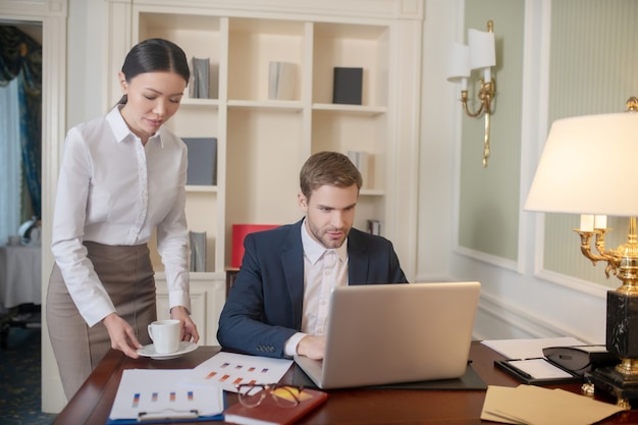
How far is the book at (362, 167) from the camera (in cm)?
334.6
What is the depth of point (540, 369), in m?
1.481
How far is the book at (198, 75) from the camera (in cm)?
317.6
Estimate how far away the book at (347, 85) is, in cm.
337.3
